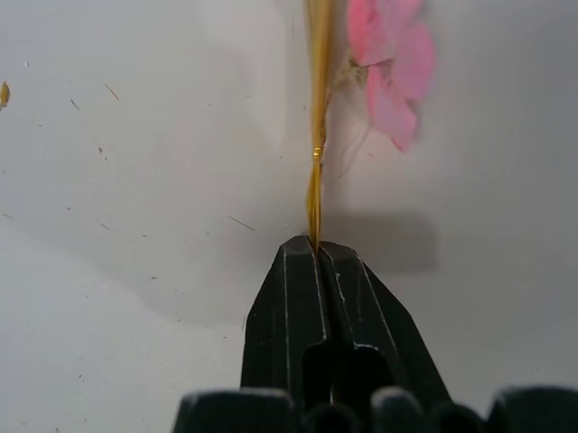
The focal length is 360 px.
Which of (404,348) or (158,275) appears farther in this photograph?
(158,275)

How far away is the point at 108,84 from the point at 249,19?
0.149ft

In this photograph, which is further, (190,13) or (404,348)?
(190,13)

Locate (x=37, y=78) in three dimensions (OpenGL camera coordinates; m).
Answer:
(-0.074, 0.042, -0.105)

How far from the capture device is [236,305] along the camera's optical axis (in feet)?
0.351

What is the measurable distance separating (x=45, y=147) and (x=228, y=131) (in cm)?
5.6

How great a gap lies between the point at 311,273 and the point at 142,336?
6.6 cm

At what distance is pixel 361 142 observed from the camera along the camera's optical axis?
10.1cm

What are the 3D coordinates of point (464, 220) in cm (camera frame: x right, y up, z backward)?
(5.2, -0.1, -10.3)

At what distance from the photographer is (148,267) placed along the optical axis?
0.353ft

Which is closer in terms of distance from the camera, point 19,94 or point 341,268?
point 341,268

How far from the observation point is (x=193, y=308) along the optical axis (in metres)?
0.108

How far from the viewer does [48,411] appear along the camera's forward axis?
11.2cm

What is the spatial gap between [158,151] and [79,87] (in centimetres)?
3.0

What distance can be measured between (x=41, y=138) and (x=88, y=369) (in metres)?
0.072

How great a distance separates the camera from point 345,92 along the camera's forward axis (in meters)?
0.099

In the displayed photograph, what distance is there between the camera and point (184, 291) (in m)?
0.108

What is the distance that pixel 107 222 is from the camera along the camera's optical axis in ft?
0.351

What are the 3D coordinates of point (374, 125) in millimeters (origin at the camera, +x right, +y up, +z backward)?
(25, 26, -101)

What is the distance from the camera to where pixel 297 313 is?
0.065m

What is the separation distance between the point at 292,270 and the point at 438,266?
5.2cm
